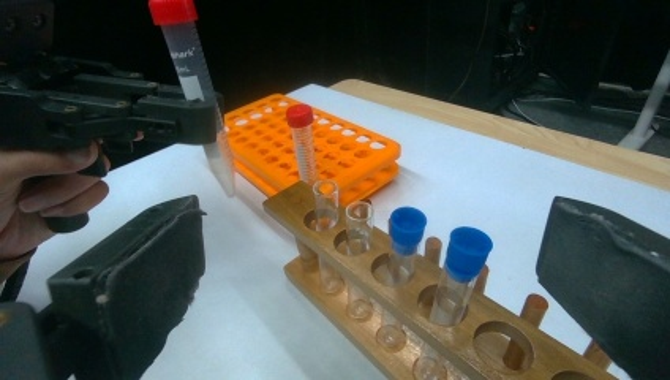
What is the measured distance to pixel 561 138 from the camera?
17.25 inches

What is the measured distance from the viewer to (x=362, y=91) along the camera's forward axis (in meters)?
0.638

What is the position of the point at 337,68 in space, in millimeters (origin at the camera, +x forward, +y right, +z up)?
(1571, 17, 558)

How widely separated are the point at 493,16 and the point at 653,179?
118.3cm

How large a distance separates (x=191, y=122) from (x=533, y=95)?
6.696 feet

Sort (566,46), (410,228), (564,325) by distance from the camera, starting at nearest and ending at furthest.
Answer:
(410,228), (564,325), (566,46)

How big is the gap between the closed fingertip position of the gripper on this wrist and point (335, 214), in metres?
0.098

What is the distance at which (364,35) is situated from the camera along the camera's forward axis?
153.2 cm

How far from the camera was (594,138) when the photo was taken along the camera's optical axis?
144.6cm

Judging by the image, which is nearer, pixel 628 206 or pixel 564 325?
pixel 564 325

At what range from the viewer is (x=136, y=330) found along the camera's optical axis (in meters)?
0.062

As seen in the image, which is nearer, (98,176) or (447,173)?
(98,176)

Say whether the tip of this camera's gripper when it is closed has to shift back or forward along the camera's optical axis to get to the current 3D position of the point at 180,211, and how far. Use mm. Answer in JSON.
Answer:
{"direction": "back", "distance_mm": 35}

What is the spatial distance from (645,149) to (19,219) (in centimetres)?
181.6

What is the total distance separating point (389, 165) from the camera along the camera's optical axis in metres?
0.359

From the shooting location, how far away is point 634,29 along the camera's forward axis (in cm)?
156.9

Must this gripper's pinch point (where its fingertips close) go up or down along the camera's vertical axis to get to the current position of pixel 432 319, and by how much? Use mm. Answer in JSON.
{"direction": "down", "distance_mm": 50}

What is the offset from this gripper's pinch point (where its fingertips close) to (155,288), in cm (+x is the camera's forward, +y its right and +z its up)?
(-4.5, -4.4, -1.1)

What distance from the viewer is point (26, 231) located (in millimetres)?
223

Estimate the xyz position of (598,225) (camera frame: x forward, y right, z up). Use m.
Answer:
(0.068, 0.053, -0.007)

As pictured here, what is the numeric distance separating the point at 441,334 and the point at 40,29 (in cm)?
25.8

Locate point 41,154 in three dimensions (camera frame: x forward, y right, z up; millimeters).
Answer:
(182, -156, 19)

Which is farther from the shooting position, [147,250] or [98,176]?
[98,176]

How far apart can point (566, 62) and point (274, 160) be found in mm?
1755

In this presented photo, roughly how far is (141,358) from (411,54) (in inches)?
63.50

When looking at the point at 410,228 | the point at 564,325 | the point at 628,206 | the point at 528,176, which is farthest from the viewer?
the point at 528,176

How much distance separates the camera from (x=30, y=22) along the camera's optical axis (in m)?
0.178
